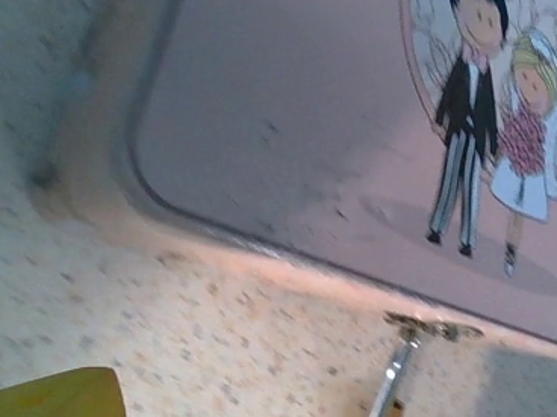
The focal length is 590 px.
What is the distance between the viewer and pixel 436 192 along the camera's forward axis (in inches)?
6.76

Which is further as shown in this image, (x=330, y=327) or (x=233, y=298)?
(x=330, y=327)

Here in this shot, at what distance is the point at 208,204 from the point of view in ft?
0.428

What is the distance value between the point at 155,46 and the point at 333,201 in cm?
5.7

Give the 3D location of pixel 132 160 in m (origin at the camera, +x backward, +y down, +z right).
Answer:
(-0.122, -0.010, -0.029)

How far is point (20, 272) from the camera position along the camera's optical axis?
0.620ft

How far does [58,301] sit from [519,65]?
17.4 centimetres

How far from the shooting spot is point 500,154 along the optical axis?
190 mm

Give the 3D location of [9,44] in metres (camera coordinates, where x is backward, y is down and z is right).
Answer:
(-0.190, -0.051, -0.083)

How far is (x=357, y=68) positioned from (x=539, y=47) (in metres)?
0.093

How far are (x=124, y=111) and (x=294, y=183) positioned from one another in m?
0.043

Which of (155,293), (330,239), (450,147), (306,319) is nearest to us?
(330,239)

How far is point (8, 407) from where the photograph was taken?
0.081 m

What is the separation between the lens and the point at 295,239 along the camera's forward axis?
142 mm

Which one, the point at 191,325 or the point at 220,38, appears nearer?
the point at 220,38

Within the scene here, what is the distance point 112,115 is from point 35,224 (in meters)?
0.082

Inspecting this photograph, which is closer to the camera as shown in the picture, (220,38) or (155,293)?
(220,38)

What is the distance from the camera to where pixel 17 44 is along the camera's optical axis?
0.191 m

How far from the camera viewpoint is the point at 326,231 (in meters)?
0.148

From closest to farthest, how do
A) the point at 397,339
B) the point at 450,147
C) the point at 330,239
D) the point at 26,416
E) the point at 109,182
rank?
the point at 26,416 < the point at 109,182 < the point at 330,239 < the point at 450,147 < the point at 397,339

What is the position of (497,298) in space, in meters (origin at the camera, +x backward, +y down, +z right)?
(-0.185, 0.029, 0.071)

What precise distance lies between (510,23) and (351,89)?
0.273ft

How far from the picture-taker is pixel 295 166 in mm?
144
